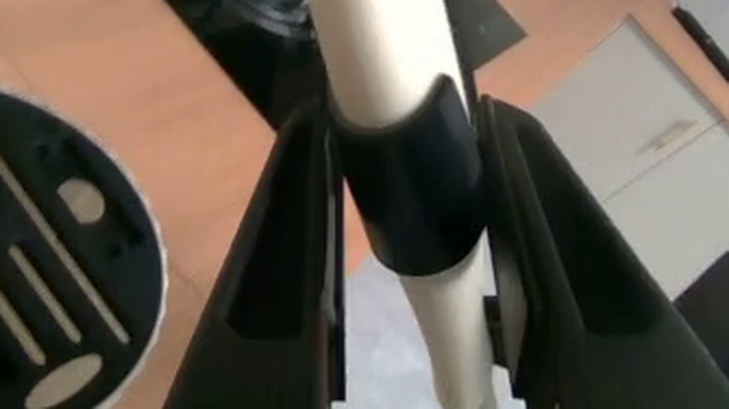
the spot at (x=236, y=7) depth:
29.1 inches
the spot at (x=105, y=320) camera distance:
9.5 inches
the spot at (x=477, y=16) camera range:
38.6 inches
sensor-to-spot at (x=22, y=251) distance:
9.3 inches
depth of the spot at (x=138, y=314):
9.8 inches
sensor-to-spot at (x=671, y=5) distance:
61.3 inches
